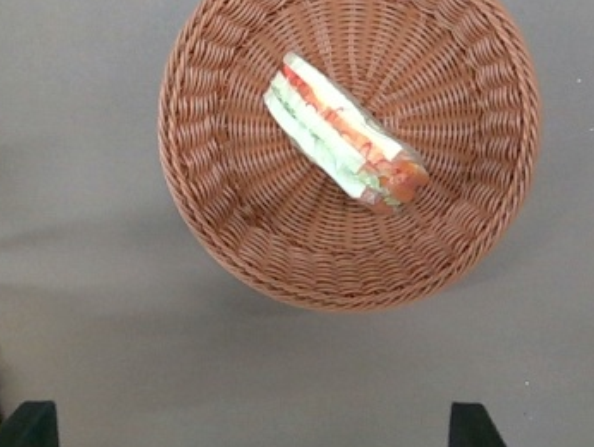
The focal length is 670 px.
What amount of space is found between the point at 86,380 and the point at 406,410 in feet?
0.988

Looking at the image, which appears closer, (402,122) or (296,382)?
(402,122)

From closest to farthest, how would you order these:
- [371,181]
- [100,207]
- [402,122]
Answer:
[371,181] < [402,122] < [100,207]

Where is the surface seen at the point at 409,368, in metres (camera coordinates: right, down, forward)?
(0.104, 0.133, 0.616)

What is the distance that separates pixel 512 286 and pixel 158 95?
351mm

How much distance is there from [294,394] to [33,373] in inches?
9.72

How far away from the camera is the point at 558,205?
0.570m

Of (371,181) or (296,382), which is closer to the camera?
(371,181)

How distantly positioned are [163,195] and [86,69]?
0.124m

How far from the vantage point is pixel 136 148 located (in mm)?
576

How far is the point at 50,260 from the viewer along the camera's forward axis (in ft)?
1.989

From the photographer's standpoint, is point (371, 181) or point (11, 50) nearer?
point (371, 181)

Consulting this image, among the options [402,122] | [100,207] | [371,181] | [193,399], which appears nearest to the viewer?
[371,181]

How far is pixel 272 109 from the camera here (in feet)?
1.731

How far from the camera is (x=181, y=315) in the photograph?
0.614 meters

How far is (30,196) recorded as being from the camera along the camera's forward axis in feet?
1.942

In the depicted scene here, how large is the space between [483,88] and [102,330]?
400mm

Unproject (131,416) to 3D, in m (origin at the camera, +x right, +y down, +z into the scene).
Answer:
(-0.157, 0.184, 0.642)

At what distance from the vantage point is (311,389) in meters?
0.626

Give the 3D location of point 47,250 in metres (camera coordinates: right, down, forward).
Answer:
(-0.225, 0.024, 0.604)

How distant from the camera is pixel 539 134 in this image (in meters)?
0.502

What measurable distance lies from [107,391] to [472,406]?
55.3 cm

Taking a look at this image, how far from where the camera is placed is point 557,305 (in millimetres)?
593
